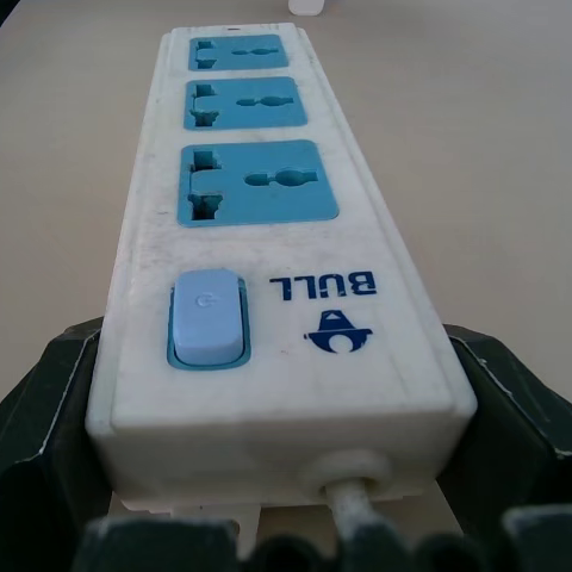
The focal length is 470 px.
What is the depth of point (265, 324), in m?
0.073
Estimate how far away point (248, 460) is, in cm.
6.8
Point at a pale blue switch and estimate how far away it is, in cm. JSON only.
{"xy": [209, 336], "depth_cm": 6.8}
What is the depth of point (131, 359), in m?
0.070
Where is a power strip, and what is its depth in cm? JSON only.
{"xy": [280, 372], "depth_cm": 6.8}
